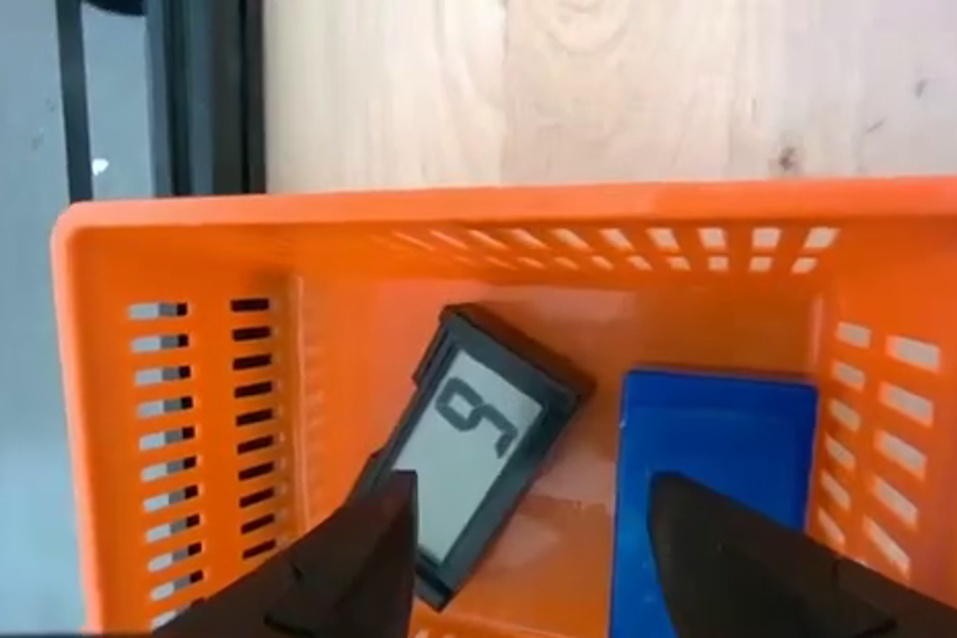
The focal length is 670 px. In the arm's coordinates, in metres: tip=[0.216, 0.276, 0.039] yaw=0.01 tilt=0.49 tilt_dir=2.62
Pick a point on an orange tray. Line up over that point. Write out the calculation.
Orange tray: at (247, 305)
Spot straight below the gripper: (596, 444)
Gap right in the picture ≈ -0.081 m
Gap up in the picture ≈ 0.031 m
Picture right, in the arm's axes = (cos(yaw), sin(yaw)) = (cos(0.01), sin(0.01)) = (1.000, 0.010)
Picture up, in the arm's axes = (-sin(yaw), cos(yaw)) = (-0.010, 1.000)
Move = gap right × picture right + gap up × picture up = -0.081 × (1.000, 0.010) + 0.031 × (-0.010, 1.000) = (-0.081, 0.030) m
Target = tip + move = (0.216, 0.276) + (-0.081, 0.030) = (0.135, 0.306) m
Distance to move = √((-0.081)² + 0.030²) = 0.086 m
Lined up before moving (within 0.02 m)? 0.086 ≥ 0.02, so no
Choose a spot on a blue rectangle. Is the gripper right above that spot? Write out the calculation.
Blue rectangle: at (715, 429)
Spot straight below the gripper: (596, 444)
Gap right in the picture ≈ 0.025 m
Gap up in the picture ≈ 0.007 m
Picture right, in the arm's axes = (cos(yaw), sin(yaw)) = (cos(0.01), sin(0.01)) = (1.000, 0.010)
Picture up, in the arm's axes = (-sin(yaw), cos(yaw)) = (-0.010, 1.000)
Move = gap right × picture right + gap up × picture up = 0.025 × (1.000, 0.010) + 0.007 × (-0.010, 1.000) = (0.025, 0.007) m
Target = tip + move = (0.216, 0.276) + (0.025, 0.007) = (0.241, 0.283) m
Distance to move = √(0.025² + 0.007²) = 0.026 m
Lined up (within 0.02 m)? 0.026 ≥ 0.02, so no
